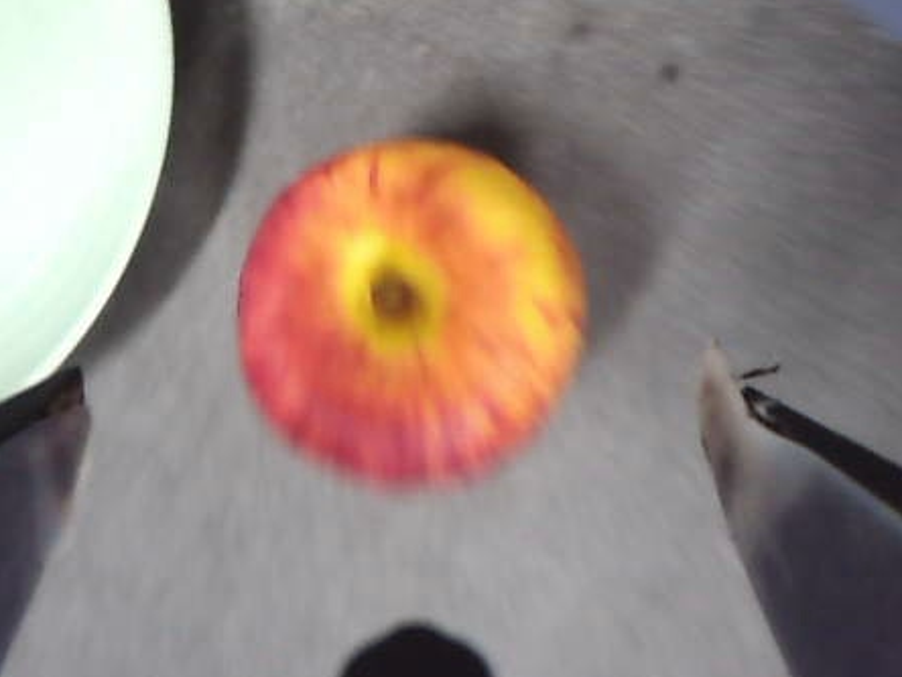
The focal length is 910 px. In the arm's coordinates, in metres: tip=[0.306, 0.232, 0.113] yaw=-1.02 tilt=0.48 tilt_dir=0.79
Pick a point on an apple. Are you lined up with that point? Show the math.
Apple: pixel (411, 305)
Going straight down, the gripper lands at: (424, 374)
Offset right in the picture ≈ -0.002 m
Offset up in the picture ≈ 0.013 m
Picture right, in the arm's axes = (cos(yaw), sin(yaw)) = (cos(-1.02), sin(-1.02)) = (0.523, -0.852)
Picture up, in the arm's axes = (-sin(yaw), cos(yaw)) = (0.852, 0.523)
Move = offset right × picture right + offset up × picture up = -0.002 × (0.523, -0.852) + 0.013 × (0.852, 0.523) = (0.010, 0.009) m
Target = tip + move = (0.306, 0.232) + (0.010, 0.009) = (0.316, 0.241) m
Length of the move = √(0.010² + 0.009²) = 0.013 m
Lined up (within 0.02 m)? 0.013 < 0.02, so yes
